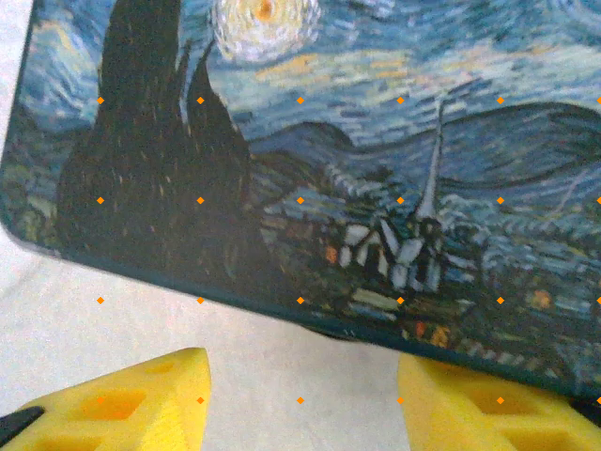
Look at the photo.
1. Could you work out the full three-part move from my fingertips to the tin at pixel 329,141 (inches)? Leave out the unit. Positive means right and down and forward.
0.2, -2.3, -0.2
